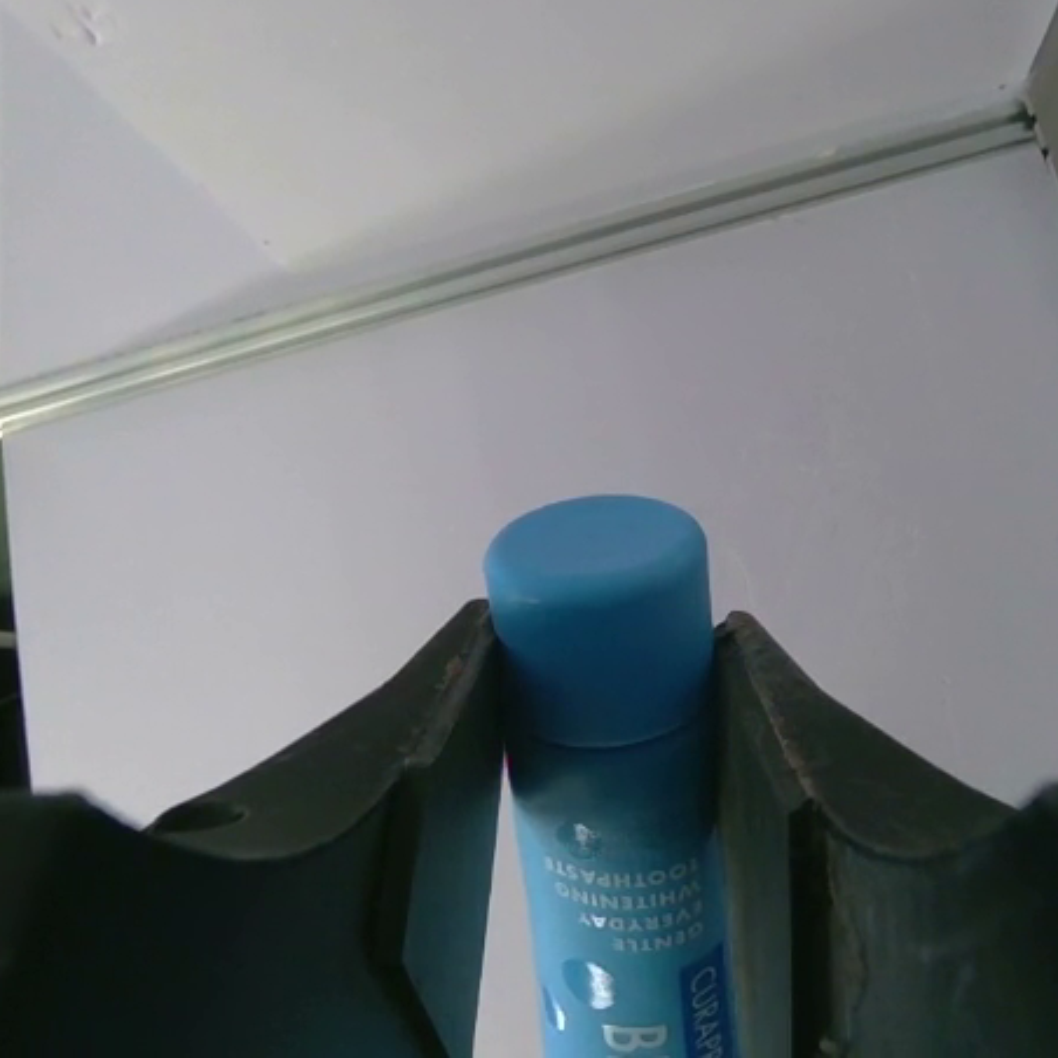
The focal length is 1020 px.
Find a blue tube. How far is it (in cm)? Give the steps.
Location: (600, 560)
Edges: (513, 788), (712, 773)
Size in pixels = sqrt((712 - 513)^2 + (788 - 773)^2) = 200 px
Physical size: about 2.6 cm
Distance from the camera = focal length * physical size / size in pixels = 1020 * 2.6 / 200 = 13.3 cm
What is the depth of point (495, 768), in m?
0.129
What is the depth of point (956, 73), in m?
0.753
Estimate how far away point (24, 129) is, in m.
0.595
